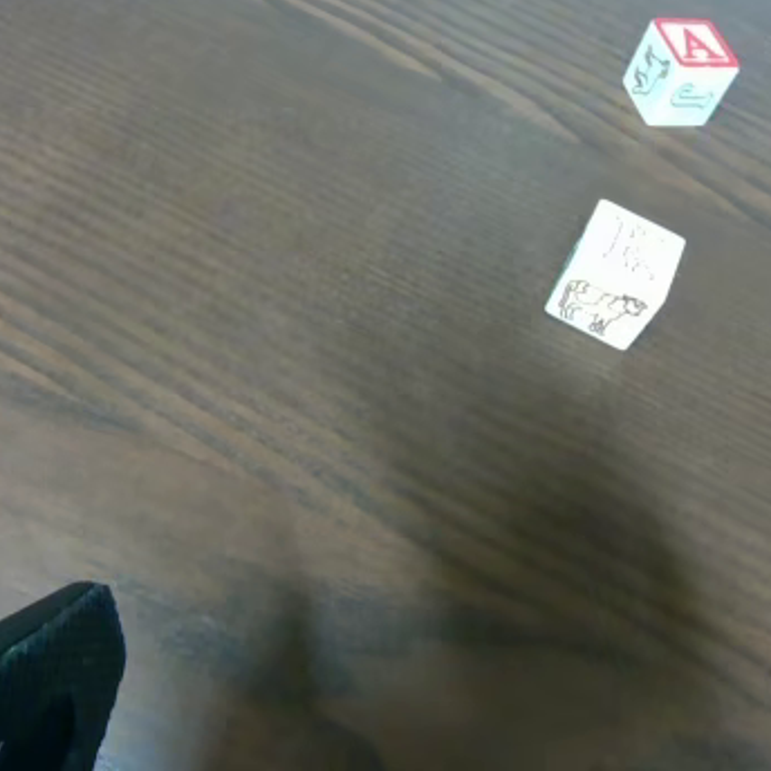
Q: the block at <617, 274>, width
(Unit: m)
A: 0.031 meters
